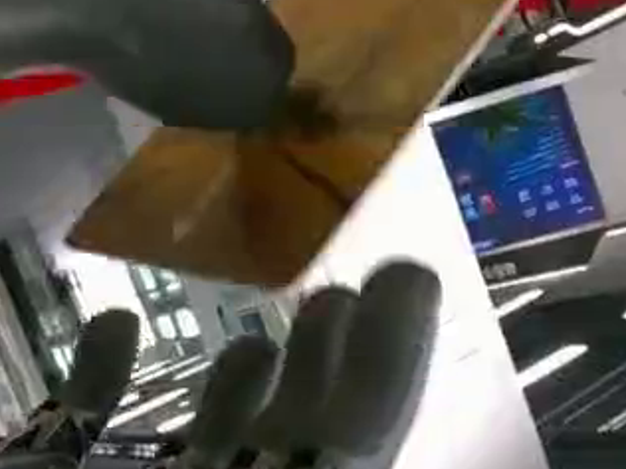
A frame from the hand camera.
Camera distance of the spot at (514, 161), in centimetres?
673.3 centimetres
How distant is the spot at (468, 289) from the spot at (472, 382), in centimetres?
40.0 centimetres
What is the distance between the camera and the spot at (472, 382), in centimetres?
364.1 centimetres
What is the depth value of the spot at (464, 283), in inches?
145.8 inches
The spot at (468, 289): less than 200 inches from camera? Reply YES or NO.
YES
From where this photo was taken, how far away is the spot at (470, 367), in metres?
3.644 metres
